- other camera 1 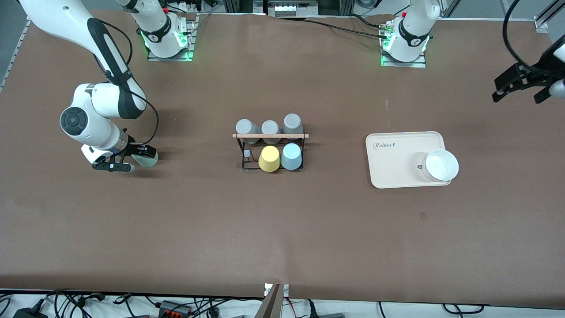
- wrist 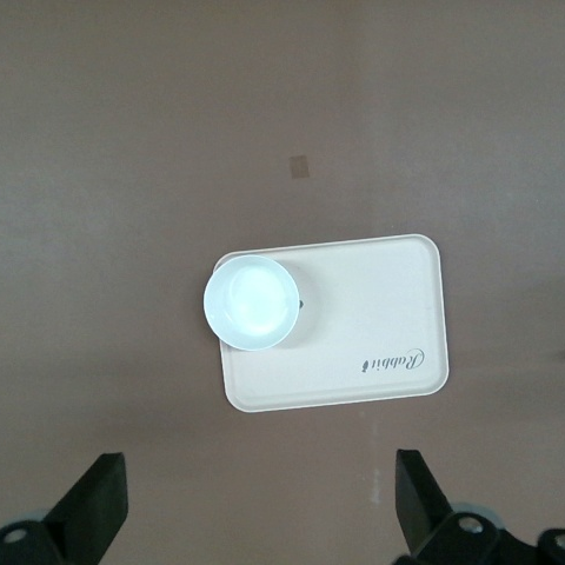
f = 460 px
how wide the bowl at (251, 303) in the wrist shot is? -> Approx. 12.0 cm.
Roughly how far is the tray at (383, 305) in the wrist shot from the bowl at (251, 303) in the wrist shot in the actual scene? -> Approx. 17.9 cm.
